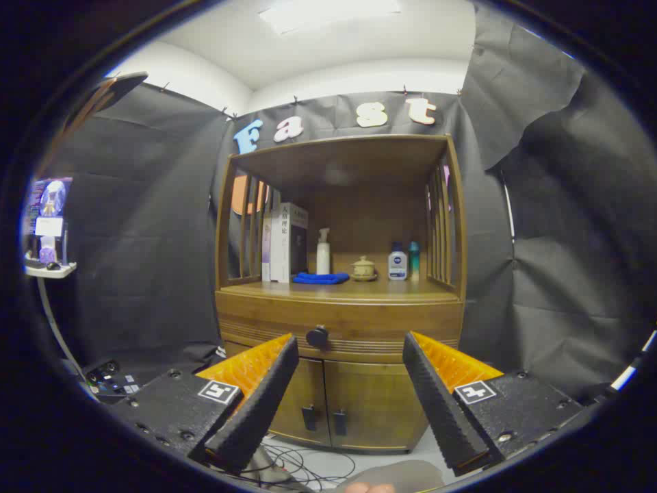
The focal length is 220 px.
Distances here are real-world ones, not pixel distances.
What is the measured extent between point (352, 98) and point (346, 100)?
0.040 meters

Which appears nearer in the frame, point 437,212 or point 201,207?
point 437,212

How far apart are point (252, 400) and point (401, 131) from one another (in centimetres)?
127.9

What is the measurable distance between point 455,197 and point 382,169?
0.892 feet

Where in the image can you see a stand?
(48, 274)

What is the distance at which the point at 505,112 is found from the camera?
1.844 feet

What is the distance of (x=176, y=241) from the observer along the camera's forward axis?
1071mm

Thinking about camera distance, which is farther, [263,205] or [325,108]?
[325,108]

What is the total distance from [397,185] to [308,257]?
43.0 centimetres

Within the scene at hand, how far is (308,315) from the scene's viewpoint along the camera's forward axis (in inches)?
16.29

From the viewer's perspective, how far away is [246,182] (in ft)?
2.019

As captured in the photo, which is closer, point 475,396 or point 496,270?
point 475,396

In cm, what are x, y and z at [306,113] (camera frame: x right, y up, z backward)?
(-17.4, 98.3, -117.0)

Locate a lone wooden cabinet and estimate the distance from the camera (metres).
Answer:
[341,308], 0.400 metres

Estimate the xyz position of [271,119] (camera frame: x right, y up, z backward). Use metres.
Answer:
(-0.437, 1.027, -1.276)

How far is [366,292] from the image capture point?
1.612 ft

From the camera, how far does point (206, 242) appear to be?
1.261 meters

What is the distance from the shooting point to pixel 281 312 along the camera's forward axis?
428 mm

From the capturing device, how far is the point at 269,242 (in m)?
0.667
